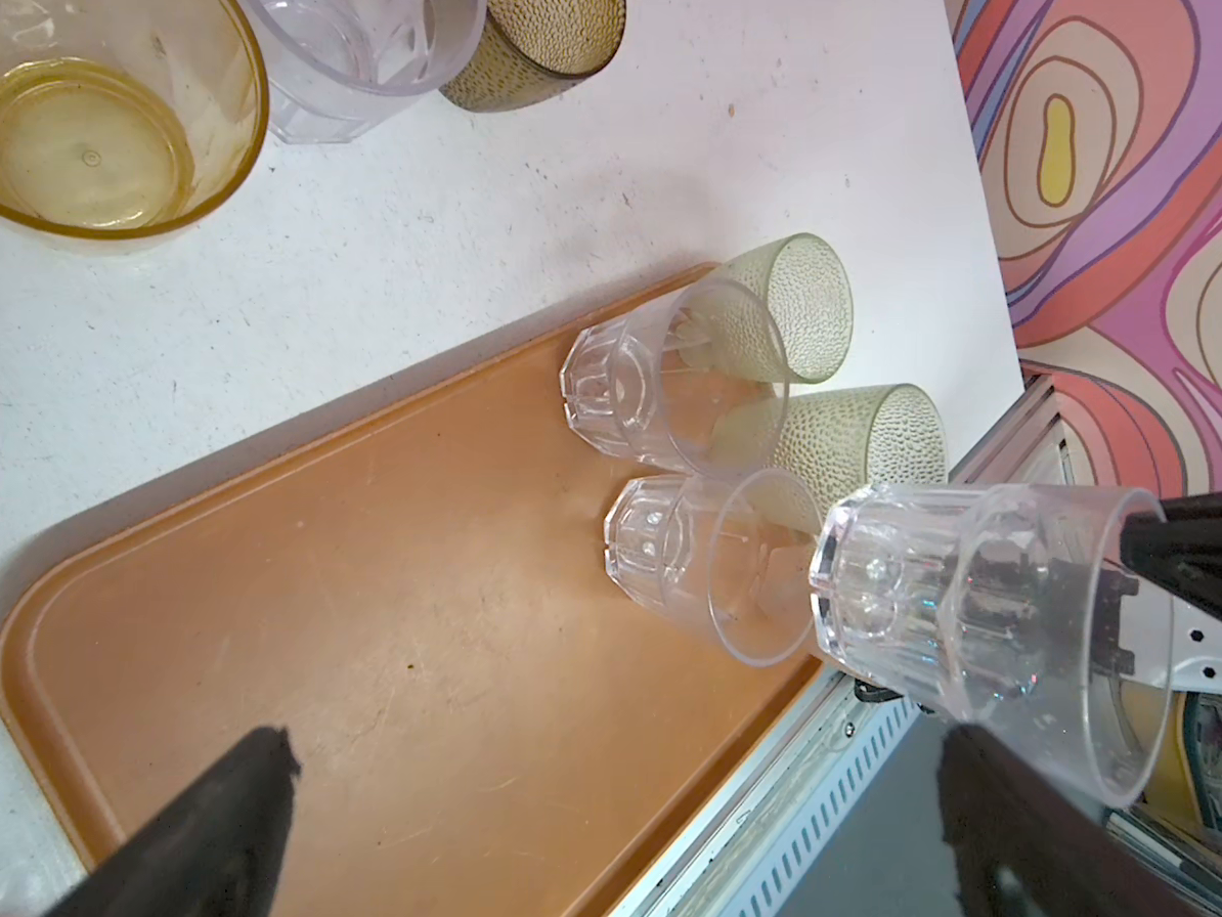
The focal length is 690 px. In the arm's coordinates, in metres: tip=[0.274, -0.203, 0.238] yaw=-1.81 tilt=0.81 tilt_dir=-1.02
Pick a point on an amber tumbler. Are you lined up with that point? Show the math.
Amber tumbler: at (53, 54)
Spot straight below the gripper: (271, 554)
Gap right in the picture ≈ -0.074 m
Gap up in the picture ≈ 0.163 m
Picture right, in the arm's axes = (cos(yaw), sin(yaw)) = (cos(-1.81), sin(-1.81)) = (-0.237, -0.972)
Picture up, in the arm's axes = (-sin(yaw), cos(yaw)) = (0.972, -0.237)
Move = gap right · picture right + gap up · picture up = -0.074 · (-0.237, -0.972) + 0.163 · (0.972, -0.237) = (0.176, 0.033) m
Target = tip + move = (0.274, -0.203) + (0.176, 0.033) = (0.450, -0.170) m
Length of the move = √(0.176² + 0.033²) = 0.179 m
Lined up (within 0.02 m)? 0.179 ≥ 0.02, so no
